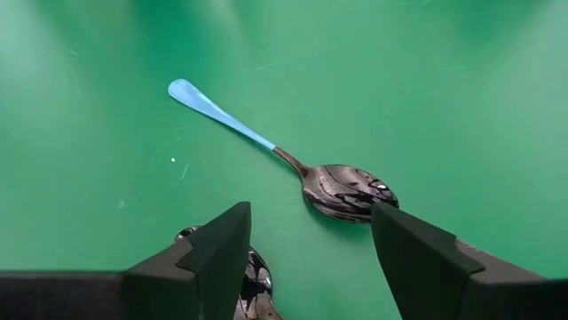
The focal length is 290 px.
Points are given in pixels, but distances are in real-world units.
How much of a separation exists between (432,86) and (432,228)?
0.20 meters

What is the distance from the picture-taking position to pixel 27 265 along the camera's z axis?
0.18 meters

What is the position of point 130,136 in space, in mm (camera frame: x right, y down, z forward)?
(-120, -20, 222)

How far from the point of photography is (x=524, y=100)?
23.8cm

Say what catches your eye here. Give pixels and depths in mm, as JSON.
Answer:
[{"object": "dark spoon", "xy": [253, 276], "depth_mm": 159}, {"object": "blue-handled spoon", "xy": [346, 190], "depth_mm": 180}]

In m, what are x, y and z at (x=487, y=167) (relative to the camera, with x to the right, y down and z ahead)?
(0.148, 0.004, 0.208)

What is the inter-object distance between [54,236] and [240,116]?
5.89 inches

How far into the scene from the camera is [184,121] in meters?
0.23

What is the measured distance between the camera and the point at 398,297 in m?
0.09

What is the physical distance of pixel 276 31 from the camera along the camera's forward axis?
279 millimetres

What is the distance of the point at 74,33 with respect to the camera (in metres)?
0.28

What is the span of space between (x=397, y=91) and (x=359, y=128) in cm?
5.3

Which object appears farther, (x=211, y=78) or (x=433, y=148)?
(x=211, y=78)

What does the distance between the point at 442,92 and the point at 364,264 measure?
16.3 cm

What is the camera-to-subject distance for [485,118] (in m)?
0.23

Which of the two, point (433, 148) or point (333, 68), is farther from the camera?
point (333, 68)

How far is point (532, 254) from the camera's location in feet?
0.59

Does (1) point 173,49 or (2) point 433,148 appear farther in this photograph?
(1) point 173,49
